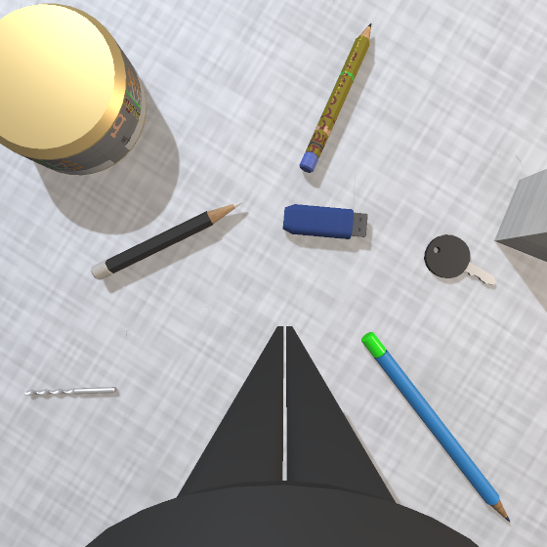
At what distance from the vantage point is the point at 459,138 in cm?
20.0

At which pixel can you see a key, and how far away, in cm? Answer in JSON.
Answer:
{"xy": [452, 259], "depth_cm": 19.7}

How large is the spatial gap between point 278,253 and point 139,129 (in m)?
0.114

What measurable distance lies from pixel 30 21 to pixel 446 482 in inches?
13.95

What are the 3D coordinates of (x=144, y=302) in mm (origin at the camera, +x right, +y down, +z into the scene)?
(-82, 18, 202)

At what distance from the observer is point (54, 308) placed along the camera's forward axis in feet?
0.666

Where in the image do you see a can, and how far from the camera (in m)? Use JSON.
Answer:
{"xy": [66, 91], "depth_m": 0.169}

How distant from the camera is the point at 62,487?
0.662 feet

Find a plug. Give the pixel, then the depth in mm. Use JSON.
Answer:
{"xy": [324, 222], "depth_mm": 192}

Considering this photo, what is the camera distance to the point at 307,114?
202 mm

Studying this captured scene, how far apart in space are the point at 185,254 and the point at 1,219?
0.393 ft

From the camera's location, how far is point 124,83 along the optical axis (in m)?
0.172

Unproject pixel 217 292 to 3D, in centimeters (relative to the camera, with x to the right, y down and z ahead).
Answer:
(-3.5, 1.2, 20.2)

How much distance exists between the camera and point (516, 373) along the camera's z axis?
7.81 inches

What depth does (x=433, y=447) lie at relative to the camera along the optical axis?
0.199 m

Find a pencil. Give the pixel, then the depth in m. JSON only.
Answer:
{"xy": [160, 242], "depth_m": 0.193}

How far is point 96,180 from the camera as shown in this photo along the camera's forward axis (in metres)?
0.204

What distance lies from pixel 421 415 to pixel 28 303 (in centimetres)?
25.3

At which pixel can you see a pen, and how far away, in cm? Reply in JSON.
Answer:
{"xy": [433, 422], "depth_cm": 19.0}
